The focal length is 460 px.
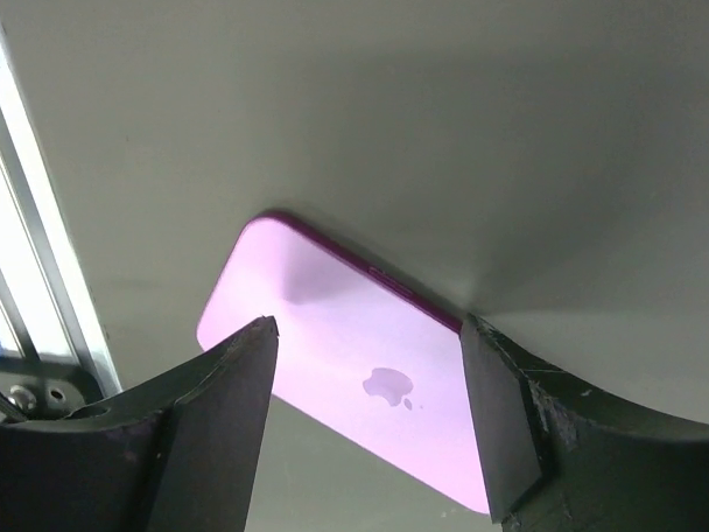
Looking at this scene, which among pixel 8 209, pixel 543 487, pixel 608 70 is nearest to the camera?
pixel 543 487

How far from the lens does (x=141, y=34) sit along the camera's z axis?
0.139 metres

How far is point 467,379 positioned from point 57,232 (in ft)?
0.541

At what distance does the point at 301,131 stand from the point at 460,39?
53 millimetres

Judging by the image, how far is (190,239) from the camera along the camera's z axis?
0.169 m

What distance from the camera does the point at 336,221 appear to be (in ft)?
0.498

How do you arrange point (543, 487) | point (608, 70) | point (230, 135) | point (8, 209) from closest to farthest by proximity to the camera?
point (543, 487) < point (608, 70) < point (230, 135) < point (8, 209)

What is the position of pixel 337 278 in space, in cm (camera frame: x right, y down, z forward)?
(-0.6, 0.4, 15.3)

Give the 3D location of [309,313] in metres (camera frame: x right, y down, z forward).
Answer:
(-0.016, 0.017, 0.162)

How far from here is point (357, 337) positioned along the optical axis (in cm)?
16.2

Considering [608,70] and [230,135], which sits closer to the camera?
[608,70]

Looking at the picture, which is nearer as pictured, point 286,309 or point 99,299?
point 286,309

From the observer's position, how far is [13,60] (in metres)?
0.152

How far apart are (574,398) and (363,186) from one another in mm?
89

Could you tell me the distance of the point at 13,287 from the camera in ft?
0.655

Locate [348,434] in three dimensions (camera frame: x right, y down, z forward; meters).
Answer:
(-0.003, 0.069, 0.186)

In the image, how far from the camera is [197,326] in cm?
18.0

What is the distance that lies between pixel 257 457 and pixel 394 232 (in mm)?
79

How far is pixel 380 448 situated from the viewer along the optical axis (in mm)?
186

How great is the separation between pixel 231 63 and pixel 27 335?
166mm

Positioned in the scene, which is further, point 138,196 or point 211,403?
point 138,196

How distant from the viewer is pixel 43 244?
0.185m

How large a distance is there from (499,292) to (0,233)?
0.648 feet
